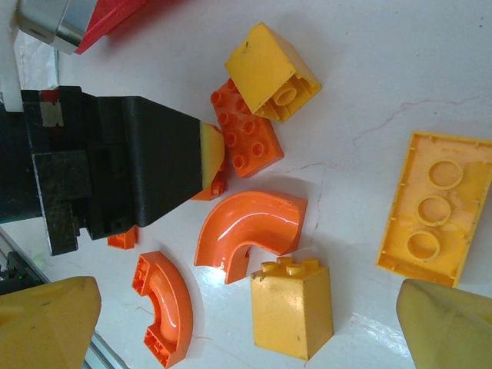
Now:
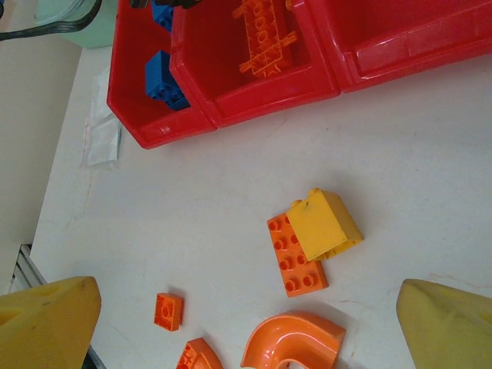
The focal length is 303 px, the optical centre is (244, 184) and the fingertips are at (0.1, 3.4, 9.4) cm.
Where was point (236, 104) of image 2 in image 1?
out of view
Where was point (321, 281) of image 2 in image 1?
[273, 146]
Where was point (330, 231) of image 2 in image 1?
[276, 69]
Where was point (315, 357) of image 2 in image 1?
[275, 236]
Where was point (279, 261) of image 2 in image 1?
[225, 136]
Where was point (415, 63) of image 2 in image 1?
out of view
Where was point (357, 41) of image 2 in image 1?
out of view
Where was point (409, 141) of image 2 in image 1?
out of view
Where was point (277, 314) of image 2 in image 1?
[228, 196]
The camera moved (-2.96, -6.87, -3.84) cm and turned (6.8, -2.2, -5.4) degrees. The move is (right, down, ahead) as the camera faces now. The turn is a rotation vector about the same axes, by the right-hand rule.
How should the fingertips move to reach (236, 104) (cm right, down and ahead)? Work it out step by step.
In image 1: out of view, so can't triangulate
Estimated depth ≈ 25.6 cm
Right of the camera = (x − centre x) × depth / focal length = (236 − 244) × 25.6 / 303 = -0.7 cm
Down from the camera = (y − centre y) × depth / focal length = (104 − 184) × 25.6 / 303 = -6.8 cm
Offset = (right, down, depth) − fingertips = (-0.7, -6.8, 25.6) − (0.1, 3.4, 9.4) = (-0.8, -10.2, 16.2) cm
Would closing now pinch that exact spot? no
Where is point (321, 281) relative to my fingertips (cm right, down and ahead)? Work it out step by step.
In image 1: (273, 146)
Lens distortion: small
Without the rotation = (273, 146) rotated by (-6.8, 2.2, 5.4) degrees = (286, 185)
Shift in y = 185 − 281 = -96 px
Pixels from centre = 185 − 184 = 1 px
Depth = (focal length × move down − pixels from centre × move ahead) / shift = (303 × (-6.87) − 1 × (-3.84)) / (-96) = (-2081.61 − (-3.84)) / (-96) = -2077.77 / (-96) = 21.6 cm
Right of the camera = (x − centre x) × depth / focal length = (321 − 244) × 21.6 / 303 = 5.5 cm
Down from the camera = (y − centre y) × depth / focal length = (281 − 184) × 21.6 / 303 = 6.9 cm
Offset = (right, down, depth) − fingertips = (5.5, 6.9, 21.6) − (0.1, 3.4, 9.4) = (5.4, 3.5, 12.2) cm
Would closing now pinch that exact spot? no
